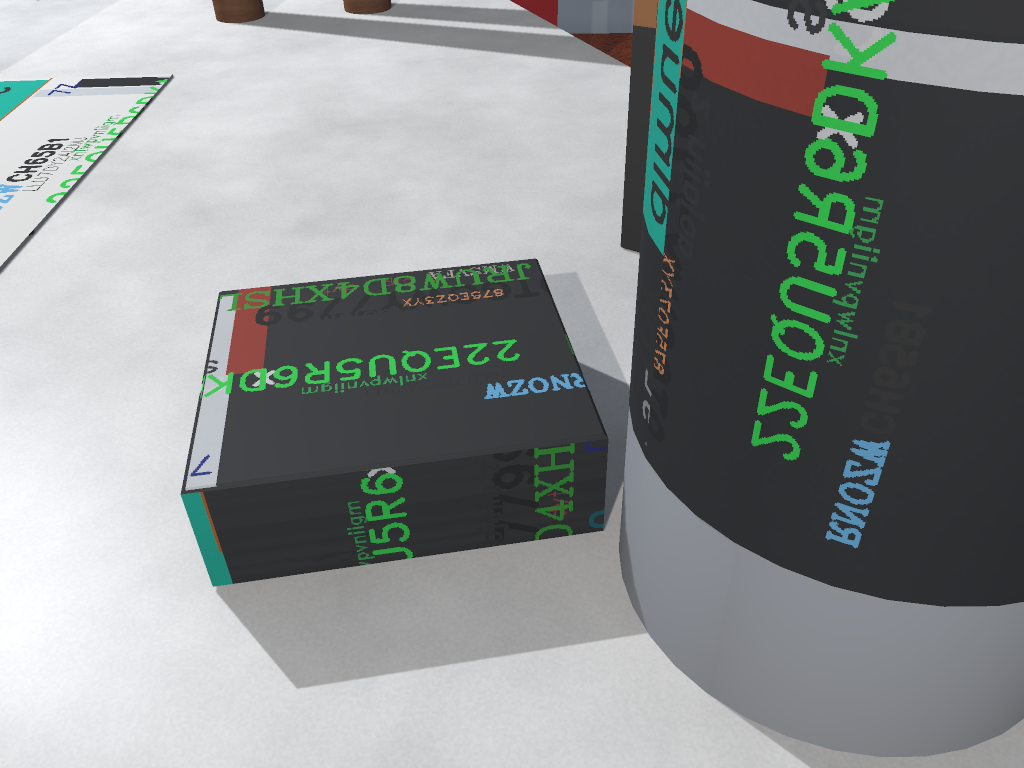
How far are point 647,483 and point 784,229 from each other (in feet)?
0.20

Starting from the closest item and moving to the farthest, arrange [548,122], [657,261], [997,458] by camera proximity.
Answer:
[997,458] < [657,261] < [548,122]

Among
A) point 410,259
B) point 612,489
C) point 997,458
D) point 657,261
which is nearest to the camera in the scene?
point 997,458

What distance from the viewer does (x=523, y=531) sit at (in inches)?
7.37

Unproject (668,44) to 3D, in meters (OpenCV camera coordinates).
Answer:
(0.021, -0.045, 0.115)

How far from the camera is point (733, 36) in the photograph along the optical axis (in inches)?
3.93

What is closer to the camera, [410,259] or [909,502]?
[909,502]

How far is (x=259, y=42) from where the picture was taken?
49.9 centimetres

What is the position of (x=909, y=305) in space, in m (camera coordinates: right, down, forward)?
(0.045, -0.009, 0.100)

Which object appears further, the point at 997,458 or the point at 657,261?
the point at 657,261

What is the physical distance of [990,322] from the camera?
0.319 feet

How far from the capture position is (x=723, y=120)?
10.6cm

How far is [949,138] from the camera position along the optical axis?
88 millimetres

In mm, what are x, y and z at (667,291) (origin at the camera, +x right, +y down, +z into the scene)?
(23, -14, 129)

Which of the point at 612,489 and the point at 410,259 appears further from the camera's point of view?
the point at 410,259

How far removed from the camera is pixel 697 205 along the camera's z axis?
11.5 cm

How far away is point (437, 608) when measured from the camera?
0.18m

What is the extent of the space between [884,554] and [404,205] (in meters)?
0.24

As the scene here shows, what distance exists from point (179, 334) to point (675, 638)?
0.17 metres

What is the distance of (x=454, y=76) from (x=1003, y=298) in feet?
1.26

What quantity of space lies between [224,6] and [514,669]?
1.612 ft

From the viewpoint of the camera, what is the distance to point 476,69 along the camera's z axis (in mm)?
451
